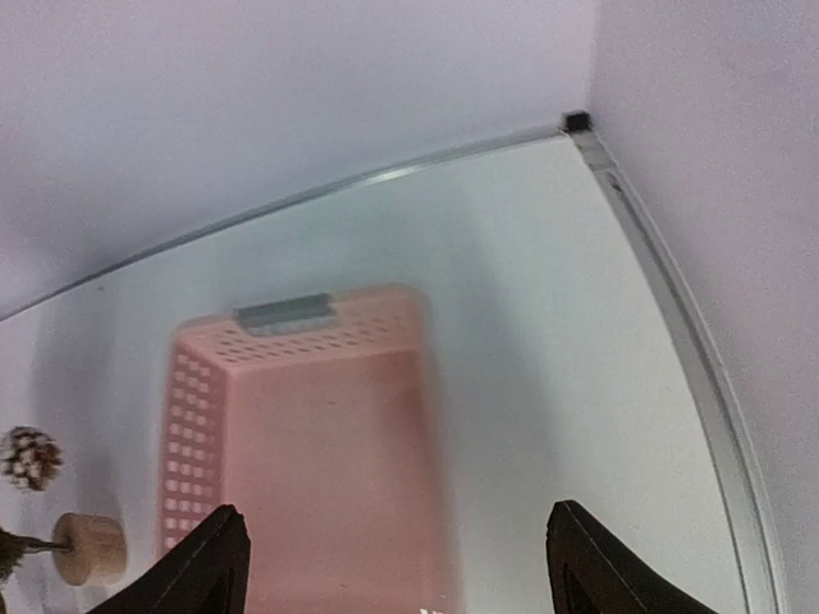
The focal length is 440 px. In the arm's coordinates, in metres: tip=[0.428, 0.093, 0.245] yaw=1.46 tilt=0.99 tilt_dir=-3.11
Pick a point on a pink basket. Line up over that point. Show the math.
Pink basket: pixel (307, 435)
Spot straight below the gripper: (467, 531)
Offset right in the picture ≈ -0.129 m
Offset up in the picture ≈ 0.082 m
Picture right, in the arm's axes = (cos(yaw), sin(yaw)) = (cos(1.46), sin(1.46)) = (0.111, 0.994)
Picture up, in the arm's axes = (-sin(yaw), cos(yaw)) = (-0.994, 0.111)
Move = offset right × picture right + offset up × picture up = -0.129 × (0.111, 0.994) + 0.082 × (-0.994, 0.111) = (-0.096, -0.119) m
New position = tip + move = (0.428, 0.093) + (-0.096, -0.119) = (0.332, -0.026) m
Length of the move = √((-0.096)² + (-0.119)²) = 0.153 m
Lined up before moving (within 0.02 m)? 0.153 ≥ 0.02, so no
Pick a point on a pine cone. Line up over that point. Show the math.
Pine cone: pixel (28, 457)
Spot straight below the gripper: (467, 531)
Offset right in the picture ≈ -0.230 m
Offset up in the picture ≈ 0.018 m
Picture right, in the arm's axes = (cos(yaw), sin(yaw)) = (cos(1.46), sin(1.46)) = (0.111, 0.994)
Picture up, in the arm's axes = (-sin(yaw), cos(yaw)) = (-0.994, 0.111)
Move = offset right × picture right + offset up × picture up = -0.230 × (0.111, 0.994) + 0.018 × (-0.994, 0.111) = (-0.043, -0.227) m
New position = tip + move = (0.428, 0.093) + (-0.043, -0.227) = (0.385, -0.134) m
Length of the move = √((-0.043)² + (-0.227)²) = 0.231 m
Lined up before moving (within 0.02 m)? 0.231 ≥ 0.02, so no
